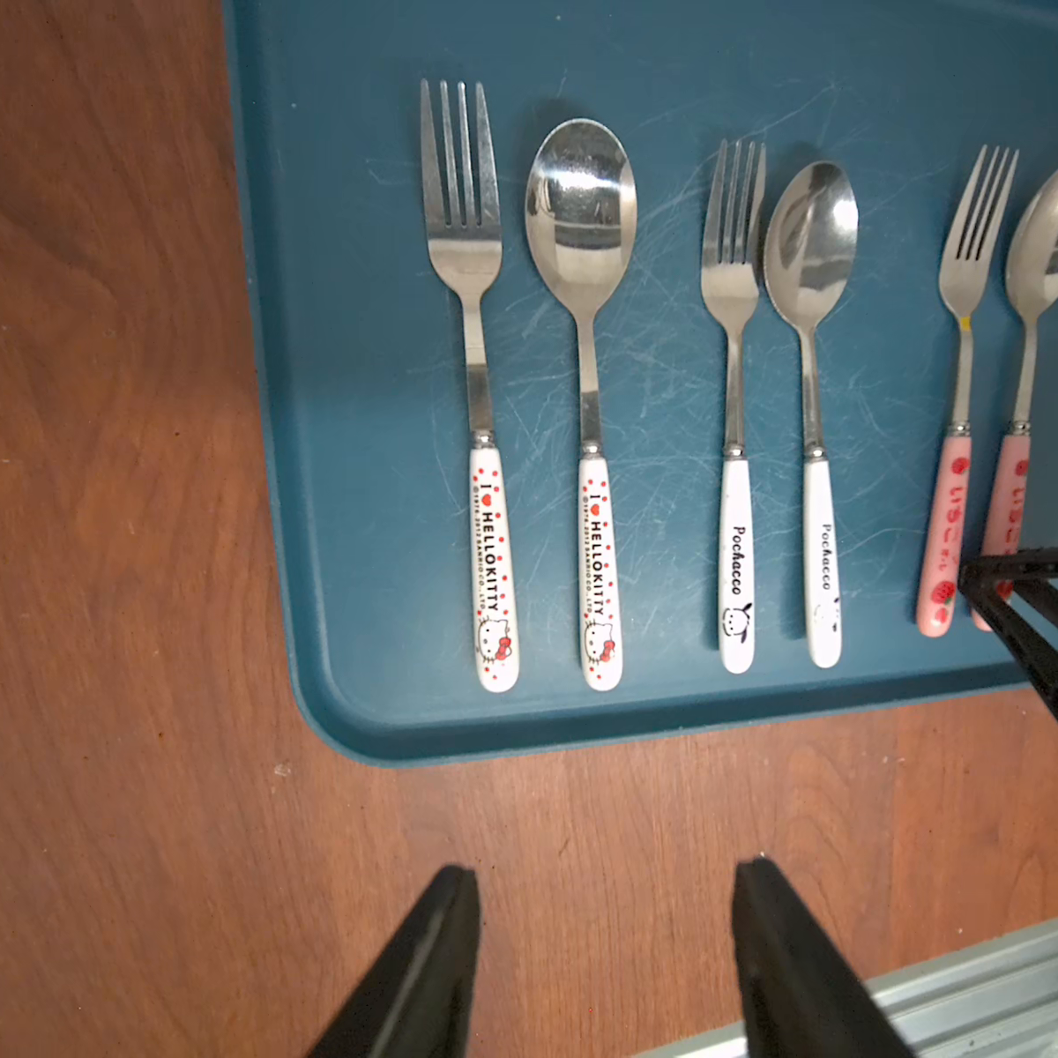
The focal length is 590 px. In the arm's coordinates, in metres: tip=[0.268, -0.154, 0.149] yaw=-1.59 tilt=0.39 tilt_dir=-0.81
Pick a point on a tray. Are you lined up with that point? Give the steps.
Tray: pixel (880, 85)
Going straight down, the gripper lands at: (520, 611)
Gap right in the picture ≈ 0.139 m
Gap up in the picture ≈ 0.177 m
Picture right, in the arm's axes = (cos(yaw), sin(yaw)) = (cos(-1.59), sin(-1.59)) = (-0.019, -1.000)
Picture up, in the arm's axes = (-sin(yaw), cos(yaw)) = (1.000, -0.019)
Move = gap right × picture right + gap up × picture up = 0.139 × (-0.019, -1.000) + 0.177 × (1.000, -0.019) = (0.174, -0.142) m
New position = tip + move = (0.268, -0.154) + (0.174, -0.142) = (0.442, -0.296) m
Distance to move = √(0.174² + (-0.142)²) = 0.225 m
Lined up (within 0.02 m)? 0.225 ≥ 0.02, so no
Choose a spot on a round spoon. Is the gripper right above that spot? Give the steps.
Round spoon: pixel (1050, 236)
Going straight down, the gripper lands at: (520, 611)
Gap right in the picture ≈ 0.213 m
Gap up in the picture ≈ 0.130 m
Picture right, in the arm's axes = (cos(yaw), sin(yaw)) = (cos(-1.59), sin(-1.59)) = (-0.019, -1.000)
Picture up, in the arm's axes = (-sin(yaw), cos(yaw)) = (1.000, -0.019)
Move = gap right × picture right + gap up × picture up = 0.213 × (-0.019, -1.000) + 0.130 × (1.000, -0.019) = (0.126, -0.215) m
New position = tip + move = (0.268, -0.154) + (0.126, -0.215) = (0.394, -0.369) m
Distance to move = √(0.126² + (-0.215)²) = 0.249 m
Lined up (within 0.02 m)? 0.249 ≥ 0.02, so no
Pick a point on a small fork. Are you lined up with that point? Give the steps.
Small fork: pixel (462, 229)
Going straight down, the gripper lands at: (520, 611)
Gap right in the picture ≈ -0.014 m
Gap up in the picture ≈ 0.119 m
Picture right, in the arm's axes = (cos(yaw), sin(yaw)) = (cos(-1.59), sin(-1.59)) = (-0.019, -1.000)
Picture up, in the arm's axes = (-sin(yaw), cos(yaw)) = (1.000, -0.019)
Move = gap right × picture right + gap up × picture up = -0.014 × (-0.019, -1.000) + 0.119 × (1.000, -0.019) = (0.119, 0.012) m
New position = tip + move = (0.268, -0.154) + (0.119, 0.012) = (0.387, -0.142) m
Distance to move = √(0.119² + 0.012²) = 0.120 m
Lined up (within 0.02 m)? 0.120 ≥ 0.02, so no
